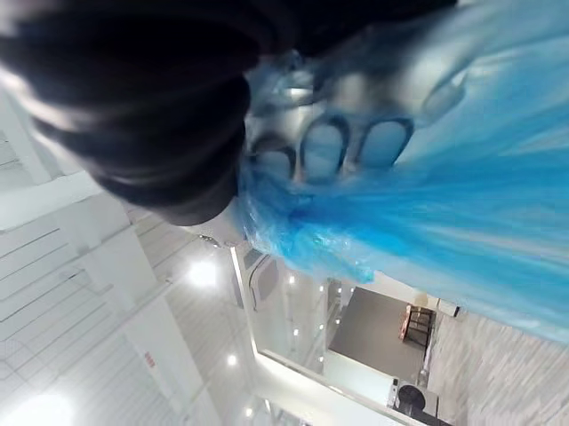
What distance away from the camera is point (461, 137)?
0.345 ft

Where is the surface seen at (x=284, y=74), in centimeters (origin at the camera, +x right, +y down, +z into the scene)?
(0.2, -3.8, 7.0)

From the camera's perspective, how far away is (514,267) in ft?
0.240

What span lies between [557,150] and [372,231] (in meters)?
0.050

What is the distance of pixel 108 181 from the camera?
0.200ft

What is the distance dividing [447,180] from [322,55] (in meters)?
0.049

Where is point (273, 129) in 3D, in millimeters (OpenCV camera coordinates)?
(-1, -28, 80)

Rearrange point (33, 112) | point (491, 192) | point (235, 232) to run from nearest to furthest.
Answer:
point (33, 112) < point (491, 192) < point (235, 232)

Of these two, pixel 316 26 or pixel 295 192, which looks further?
pixel 295 192

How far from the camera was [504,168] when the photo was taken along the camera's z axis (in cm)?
7.3

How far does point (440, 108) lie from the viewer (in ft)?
0.247

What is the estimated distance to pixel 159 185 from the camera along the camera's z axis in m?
0.061

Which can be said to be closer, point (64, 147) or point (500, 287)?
point (64, 147)

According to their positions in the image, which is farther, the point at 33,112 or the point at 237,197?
the point at 237,197

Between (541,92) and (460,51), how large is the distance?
2.5 centimetres

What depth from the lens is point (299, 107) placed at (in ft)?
0.254

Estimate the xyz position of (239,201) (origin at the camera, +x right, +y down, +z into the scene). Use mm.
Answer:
(-12, -7, 89)

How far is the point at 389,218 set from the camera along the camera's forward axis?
0.269ft

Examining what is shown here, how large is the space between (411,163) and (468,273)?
38mm

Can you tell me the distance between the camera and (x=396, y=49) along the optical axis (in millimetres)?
69

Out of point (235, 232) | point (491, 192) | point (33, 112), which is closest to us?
point (33, 112)

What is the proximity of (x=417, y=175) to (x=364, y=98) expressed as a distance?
0.033 metres
